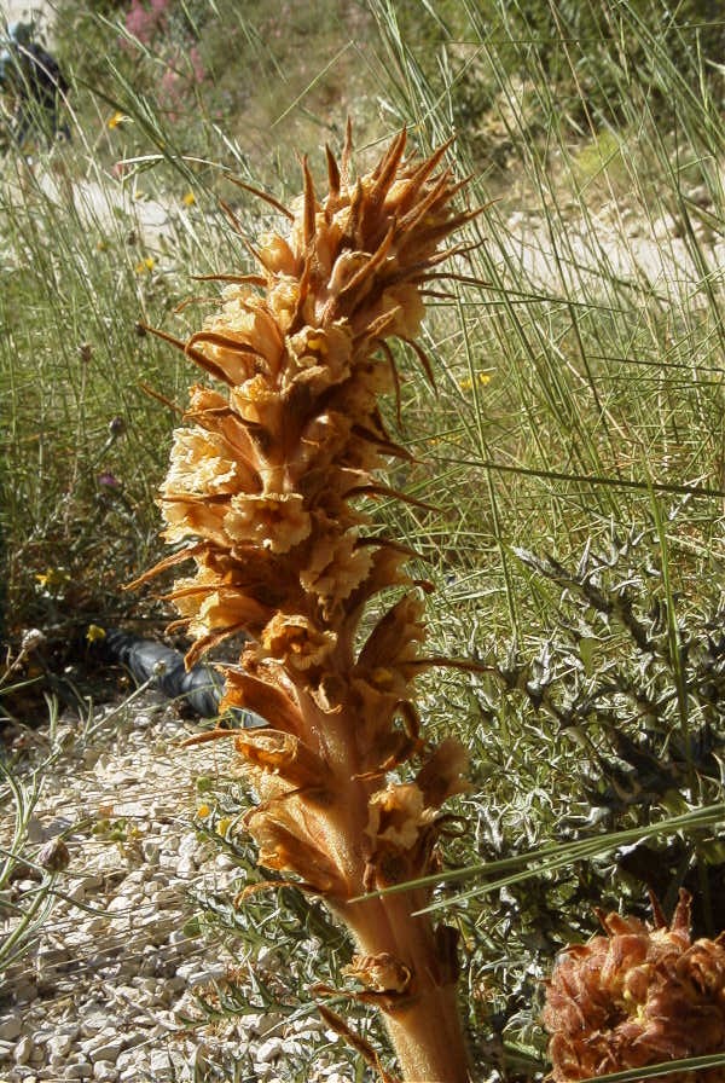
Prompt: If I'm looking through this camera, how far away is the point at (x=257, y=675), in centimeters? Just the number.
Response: 104.9

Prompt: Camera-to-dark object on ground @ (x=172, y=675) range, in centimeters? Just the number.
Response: 174.3

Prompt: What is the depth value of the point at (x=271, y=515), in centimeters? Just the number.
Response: 100.4

